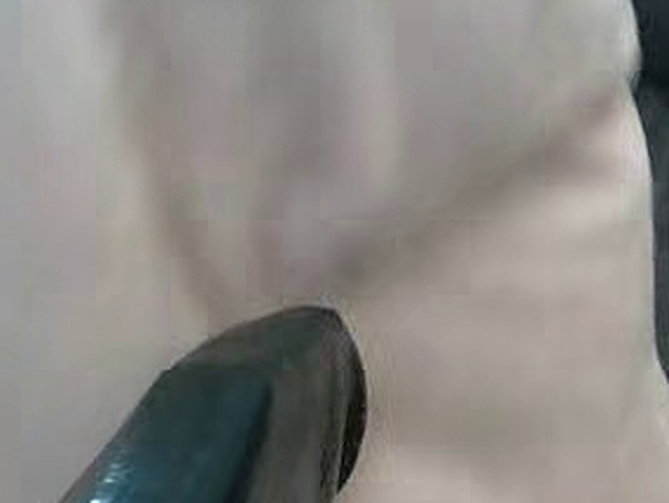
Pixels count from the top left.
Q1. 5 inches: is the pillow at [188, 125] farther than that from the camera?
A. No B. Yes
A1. A

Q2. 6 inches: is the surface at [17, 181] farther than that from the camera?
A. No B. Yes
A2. A

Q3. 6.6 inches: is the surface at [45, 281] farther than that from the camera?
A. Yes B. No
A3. B

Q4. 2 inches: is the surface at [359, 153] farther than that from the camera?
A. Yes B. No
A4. A

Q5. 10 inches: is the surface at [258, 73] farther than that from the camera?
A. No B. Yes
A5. A

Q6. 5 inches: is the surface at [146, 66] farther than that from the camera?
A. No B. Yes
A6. A

